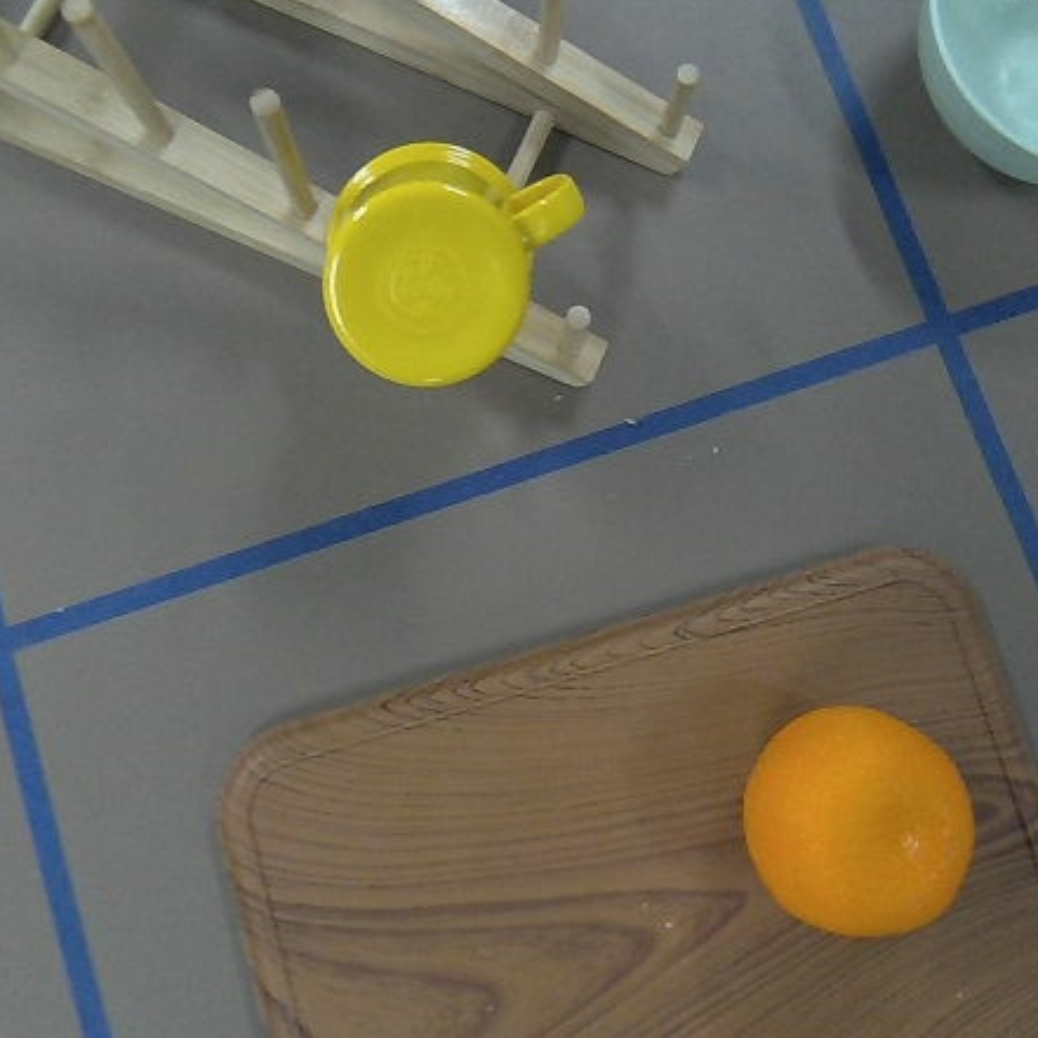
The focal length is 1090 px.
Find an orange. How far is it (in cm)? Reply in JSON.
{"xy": [857, 824], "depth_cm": 35.3}
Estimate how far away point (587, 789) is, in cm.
40.9
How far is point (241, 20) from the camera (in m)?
0.469
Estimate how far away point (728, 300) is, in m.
0.455
